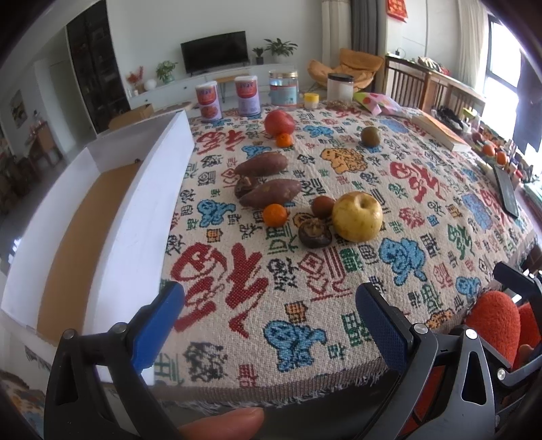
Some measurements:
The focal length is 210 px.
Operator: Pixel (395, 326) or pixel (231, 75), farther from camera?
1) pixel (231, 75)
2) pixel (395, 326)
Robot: 1)
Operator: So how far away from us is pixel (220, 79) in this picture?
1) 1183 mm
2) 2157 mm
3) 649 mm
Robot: 2)
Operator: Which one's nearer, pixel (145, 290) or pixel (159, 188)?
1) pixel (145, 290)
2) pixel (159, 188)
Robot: 1)
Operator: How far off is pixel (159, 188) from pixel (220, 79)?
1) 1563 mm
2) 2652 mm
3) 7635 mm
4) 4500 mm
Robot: 2)
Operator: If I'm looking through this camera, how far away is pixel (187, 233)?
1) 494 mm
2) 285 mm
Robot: 2)
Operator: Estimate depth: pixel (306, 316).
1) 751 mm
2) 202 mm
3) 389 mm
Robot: 2)
